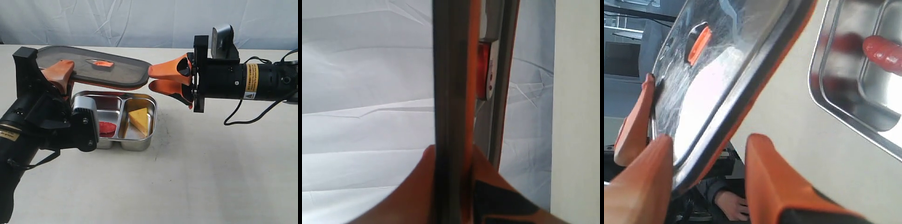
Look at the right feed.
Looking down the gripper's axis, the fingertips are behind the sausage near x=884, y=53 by 17.9 centimeters.
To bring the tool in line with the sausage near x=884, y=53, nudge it right.
